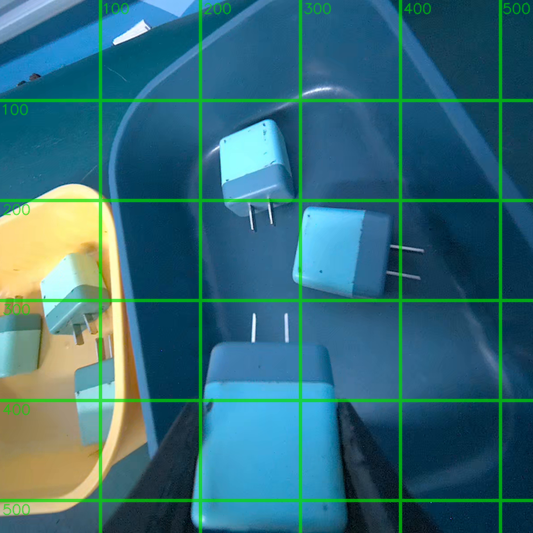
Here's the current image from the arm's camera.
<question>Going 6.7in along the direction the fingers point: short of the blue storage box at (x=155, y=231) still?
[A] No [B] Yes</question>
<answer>[A] No</answer>
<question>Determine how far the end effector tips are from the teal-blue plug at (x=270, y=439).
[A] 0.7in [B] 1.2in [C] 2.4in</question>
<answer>[B] 1.2in</answer>
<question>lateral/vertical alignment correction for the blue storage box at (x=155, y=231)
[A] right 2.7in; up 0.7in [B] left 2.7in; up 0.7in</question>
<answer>[B] left 2.7in; up 0.7in</answer>
